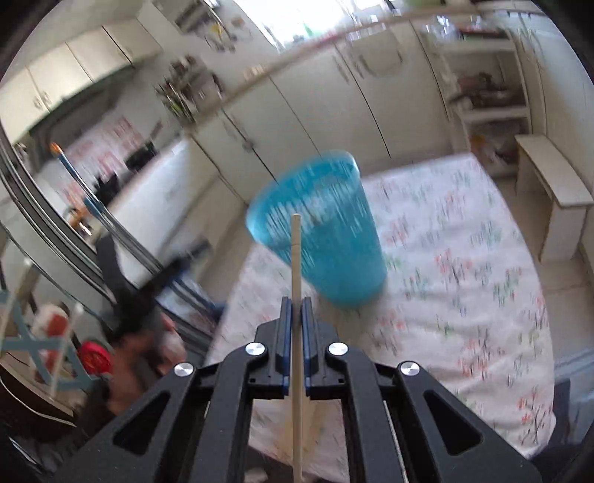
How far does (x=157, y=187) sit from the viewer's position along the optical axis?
1.078 m

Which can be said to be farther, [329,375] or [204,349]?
[204,349]

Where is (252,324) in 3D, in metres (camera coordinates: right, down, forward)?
(-0.074, 0.127, 0.359)

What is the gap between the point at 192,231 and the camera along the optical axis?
4.262ft

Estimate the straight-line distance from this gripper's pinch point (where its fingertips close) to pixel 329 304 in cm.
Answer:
19.2

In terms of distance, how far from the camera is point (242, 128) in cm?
118.3

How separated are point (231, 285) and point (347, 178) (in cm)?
110.4

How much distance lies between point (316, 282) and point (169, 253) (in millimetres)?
1149

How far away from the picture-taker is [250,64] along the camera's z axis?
4.068 feet

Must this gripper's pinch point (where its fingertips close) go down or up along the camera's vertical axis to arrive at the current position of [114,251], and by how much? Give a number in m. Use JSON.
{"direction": "up", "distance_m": 0.033}

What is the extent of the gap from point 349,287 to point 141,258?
25.80 inches

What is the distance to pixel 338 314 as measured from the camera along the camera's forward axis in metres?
0.293

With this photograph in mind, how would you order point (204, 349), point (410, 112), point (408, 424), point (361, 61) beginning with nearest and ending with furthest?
point (408, 424), point (204, 349), point (361, 61), point (410, 112)

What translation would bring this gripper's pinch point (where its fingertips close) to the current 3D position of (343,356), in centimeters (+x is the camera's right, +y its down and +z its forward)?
(1.5, 0.1, -5.7)

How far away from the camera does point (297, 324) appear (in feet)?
0.387

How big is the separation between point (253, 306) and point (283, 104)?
1.049 m

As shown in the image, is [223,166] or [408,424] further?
[223,166]

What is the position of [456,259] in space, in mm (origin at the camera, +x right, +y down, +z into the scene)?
(204, 14, 240)

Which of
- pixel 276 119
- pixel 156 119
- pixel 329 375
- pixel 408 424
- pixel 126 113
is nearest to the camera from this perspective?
pixel 408 424

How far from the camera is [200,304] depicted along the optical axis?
0.800 meters

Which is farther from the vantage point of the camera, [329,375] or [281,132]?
[281,132]

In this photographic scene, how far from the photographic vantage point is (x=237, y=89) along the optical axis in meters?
0.981

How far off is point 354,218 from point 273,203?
11.6cm

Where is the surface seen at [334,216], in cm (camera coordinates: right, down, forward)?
(3.2, -2.7, 19.5)

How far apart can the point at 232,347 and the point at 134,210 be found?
1.023 meters

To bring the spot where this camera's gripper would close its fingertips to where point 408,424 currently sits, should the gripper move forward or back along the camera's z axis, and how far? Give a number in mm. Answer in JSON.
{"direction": "back", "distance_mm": 85}

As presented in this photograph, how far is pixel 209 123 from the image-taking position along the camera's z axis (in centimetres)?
118.9
